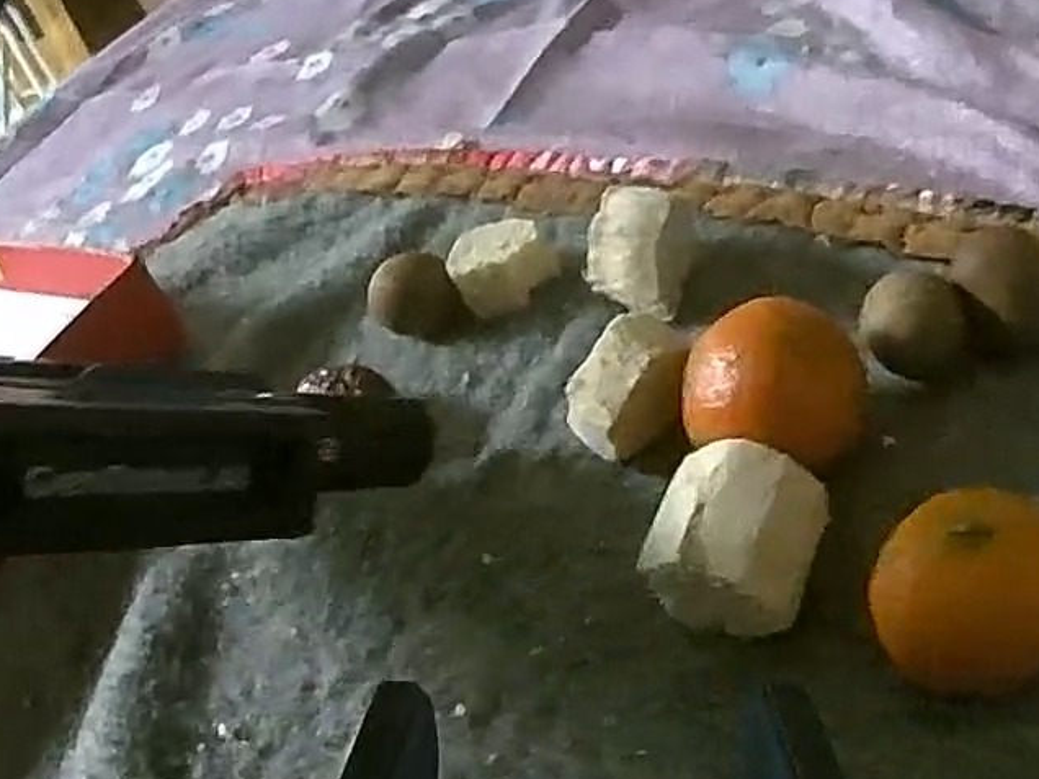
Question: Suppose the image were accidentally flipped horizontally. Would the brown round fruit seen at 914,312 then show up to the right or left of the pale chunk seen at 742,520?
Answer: left

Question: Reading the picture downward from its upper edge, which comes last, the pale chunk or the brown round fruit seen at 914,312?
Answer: the pale chunk

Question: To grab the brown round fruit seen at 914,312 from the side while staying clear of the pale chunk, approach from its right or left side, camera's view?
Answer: right

